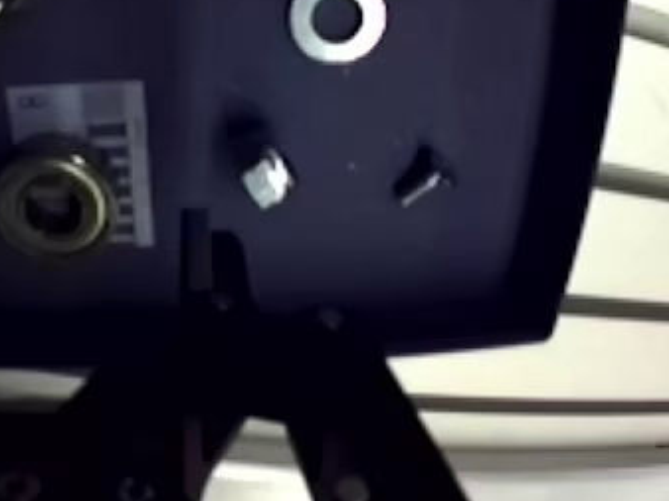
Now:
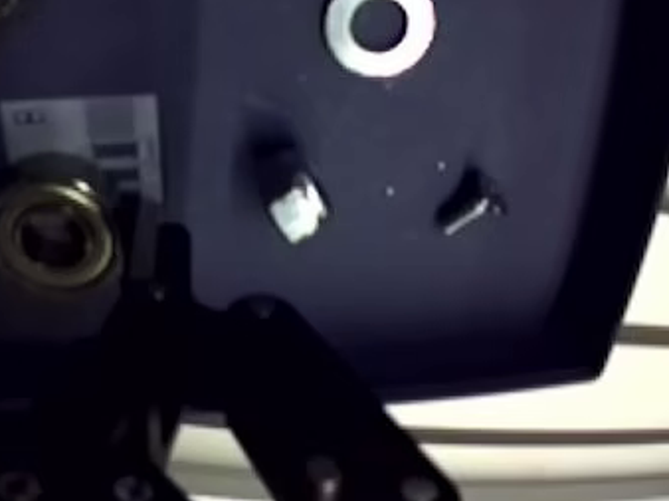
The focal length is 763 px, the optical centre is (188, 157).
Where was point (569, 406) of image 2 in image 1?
[527, 375]
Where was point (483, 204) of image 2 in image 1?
[435, 178]
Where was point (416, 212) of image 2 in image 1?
[375, 185]
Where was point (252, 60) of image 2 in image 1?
[226, 50]
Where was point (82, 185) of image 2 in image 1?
[79, 160]
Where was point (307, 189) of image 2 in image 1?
[275, 161]
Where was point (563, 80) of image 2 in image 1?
[505, 66]
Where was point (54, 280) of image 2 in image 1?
[53, 246]
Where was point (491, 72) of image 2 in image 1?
[439, 59]
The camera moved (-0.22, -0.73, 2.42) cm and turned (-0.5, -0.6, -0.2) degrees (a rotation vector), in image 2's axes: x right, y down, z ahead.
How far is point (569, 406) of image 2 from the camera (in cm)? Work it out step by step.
Match in image 1: (527, 375)
Lens distortion: too large to triangulate
Depth ≈ 22.7 cm
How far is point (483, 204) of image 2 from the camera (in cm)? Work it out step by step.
Match in image 1: (435, 178)
Lens distortion: too large to triangulate
Depth ≈ 17.3 cm
